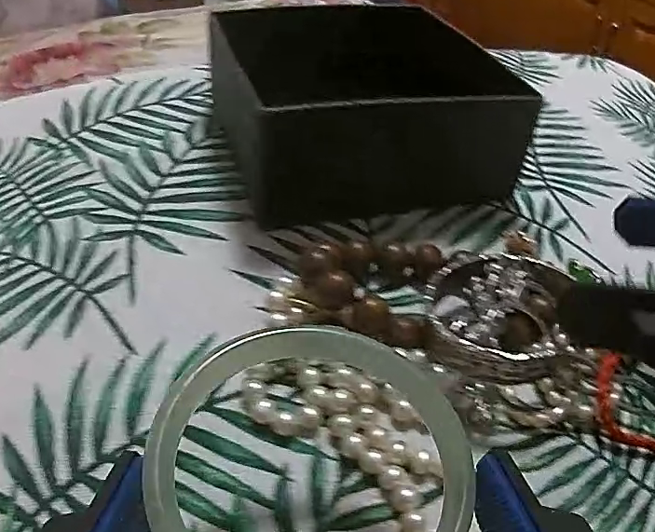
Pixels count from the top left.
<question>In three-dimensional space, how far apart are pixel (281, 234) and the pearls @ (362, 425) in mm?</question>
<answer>97mm</answer>
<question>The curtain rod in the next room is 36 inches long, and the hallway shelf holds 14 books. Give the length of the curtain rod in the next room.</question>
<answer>The curtain rod is 36 inches long.</answer>
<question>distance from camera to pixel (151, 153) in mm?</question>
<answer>278mm</answer>
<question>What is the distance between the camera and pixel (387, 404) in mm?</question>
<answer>177mm</answer>
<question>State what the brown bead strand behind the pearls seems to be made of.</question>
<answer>The brown beads seem to be made of wood.</answer>
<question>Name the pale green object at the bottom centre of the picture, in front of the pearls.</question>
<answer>It is a smooth ring-shaped bangle.</answer>
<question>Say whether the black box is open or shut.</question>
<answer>The black box is open at the top.</answer>
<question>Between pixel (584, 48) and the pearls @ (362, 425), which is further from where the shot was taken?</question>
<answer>pixel (584, 48)</answer>
